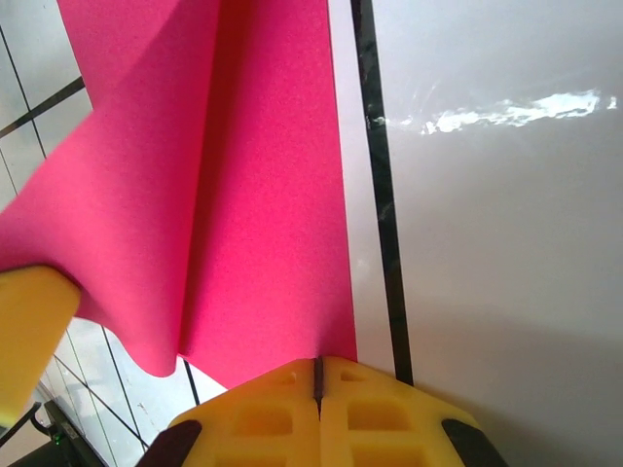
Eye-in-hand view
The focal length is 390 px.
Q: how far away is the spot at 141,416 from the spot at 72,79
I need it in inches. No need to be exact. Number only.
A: 7
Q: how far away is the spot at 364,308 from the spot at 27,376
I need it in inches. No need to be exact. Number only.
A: 4
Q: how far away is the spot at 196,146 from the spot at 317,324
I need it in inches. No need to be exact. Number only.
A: 2
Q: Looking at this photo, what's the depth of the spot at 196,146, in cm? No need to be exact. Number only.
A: 9
